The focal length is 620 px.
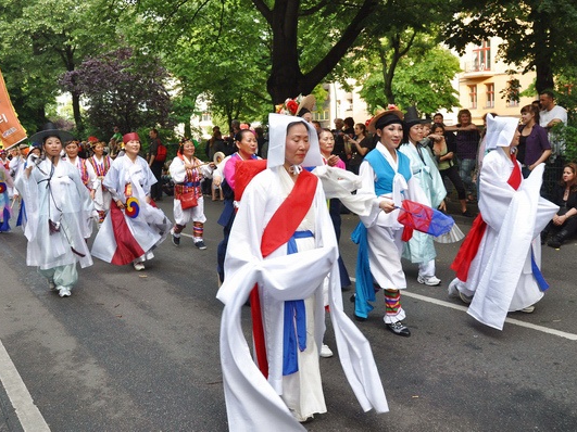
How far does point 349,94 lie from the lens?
183 ft

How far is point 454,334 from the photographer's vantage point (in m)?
5.39

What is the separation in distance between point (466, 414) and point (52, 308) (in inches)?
185

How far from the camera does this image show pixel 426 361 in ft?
15.7

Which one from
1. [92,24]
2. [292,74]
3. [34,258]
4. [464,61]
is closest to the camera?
[34,258]

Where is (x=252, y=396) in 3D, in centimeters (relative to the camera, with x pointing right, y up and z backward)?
(-19, -98, -338)

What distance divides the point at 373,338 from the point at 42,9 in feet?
92.2

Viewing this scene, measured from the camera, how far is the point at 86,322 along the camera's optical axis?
6226 mm

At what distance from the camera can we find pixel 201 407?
4.14 metres

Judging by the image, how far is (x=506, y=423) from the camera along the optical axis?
3.73 m

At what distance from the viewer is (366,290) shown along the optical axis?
5.65m

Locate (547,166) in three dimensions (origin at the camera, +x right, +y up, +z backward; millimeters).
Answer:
(4333, 828, -10390)

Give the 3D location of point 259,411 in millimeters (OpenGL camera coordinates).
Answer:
(-158, -1058, -3370)

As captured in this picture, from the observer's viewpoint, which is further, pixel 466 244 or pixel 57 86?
pixel 57 86

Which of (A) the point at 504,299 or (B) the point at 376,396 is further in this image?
(A) the point at 504,299

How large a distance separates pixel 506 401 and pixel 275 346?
63.4 inches

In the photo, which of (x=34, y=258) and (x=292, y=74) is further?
(x=292, y=74)

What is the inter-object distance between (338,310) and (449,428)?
97 cm

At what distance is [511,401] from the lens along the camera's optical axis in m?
4.04

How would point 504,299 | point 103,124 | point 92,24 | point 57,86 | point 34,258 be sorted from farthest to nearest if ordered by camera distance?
point 57,86 → point 103,124 → point 92,24 → point 34,258 → point 504,299

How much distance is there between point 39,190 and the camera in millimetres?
7378

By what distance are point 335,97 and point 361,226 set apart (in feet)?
158

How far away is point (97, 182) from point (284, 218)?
8789 mm
